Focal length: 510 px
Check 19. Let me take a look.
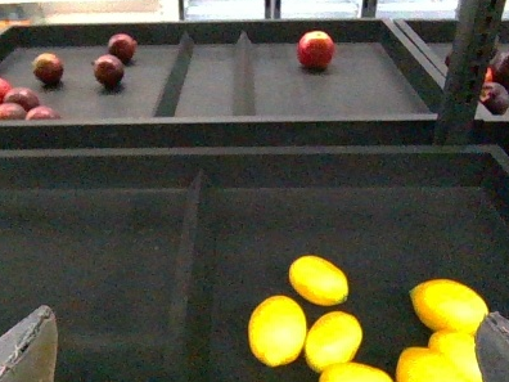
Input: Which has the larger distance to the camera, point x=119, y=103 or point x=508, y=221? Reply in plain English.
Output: Point x=119, y=103, I'd say.
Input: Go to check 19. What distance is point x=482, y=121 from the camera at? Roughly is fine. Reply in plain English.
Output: Approximately 38 inches.
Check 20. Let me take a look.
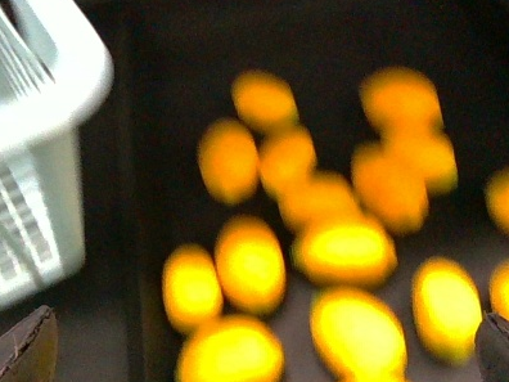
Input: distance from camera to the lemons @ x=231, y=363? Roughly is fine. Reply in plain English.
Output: Roughly 16 inches from the viewpoint.
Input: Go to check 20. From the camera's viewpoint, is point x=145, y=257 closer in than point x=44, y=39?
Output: No.
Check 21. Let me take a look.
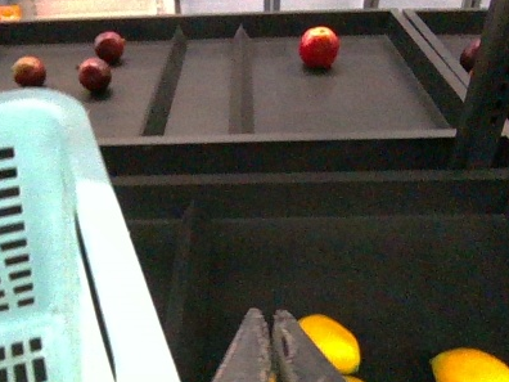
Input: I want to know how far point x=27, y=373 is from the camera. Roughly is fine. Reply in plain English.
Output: 14 inches, roughly.
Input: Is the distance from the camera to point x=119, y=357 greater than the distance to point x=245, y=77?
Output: No.
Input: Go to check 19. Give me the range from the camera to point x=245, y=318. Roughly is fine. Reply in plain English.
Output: 26 inches or so.
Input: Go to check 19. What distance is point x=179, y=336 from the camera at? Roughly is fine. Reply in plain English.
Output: Approximately 22 inches.
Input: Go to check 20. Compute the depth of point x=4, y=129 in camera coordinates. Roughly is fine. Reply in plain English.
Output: Roughly 7 inches.
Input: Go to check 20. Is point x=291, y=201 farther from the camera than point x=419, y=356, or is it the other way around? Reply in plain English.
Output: Point x=291, y=201 is the more distant one.
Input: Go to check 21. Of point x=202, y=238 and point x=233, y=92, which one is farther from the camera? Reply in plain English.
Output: Point x=233, y=92 is the more distant one.
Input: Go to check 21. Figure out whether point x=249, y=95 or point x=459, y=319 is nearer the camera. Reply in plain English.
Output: Point x=459, y=319.
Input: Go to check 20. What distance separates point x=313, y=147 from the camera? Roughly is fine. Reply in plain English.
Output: The depth is 24 inches.
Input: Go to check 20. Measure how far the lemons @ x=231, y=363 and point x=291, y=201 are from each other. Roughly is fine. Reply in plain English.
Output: It's about 7 inches.
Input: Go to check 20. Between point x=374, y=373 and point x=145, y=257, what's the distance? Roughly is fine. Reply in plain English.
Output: Just about 9 inches.
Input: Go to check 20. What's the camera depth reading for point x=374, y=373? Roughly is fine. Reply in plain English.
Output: Roughly 16 inches from the viewpoint.
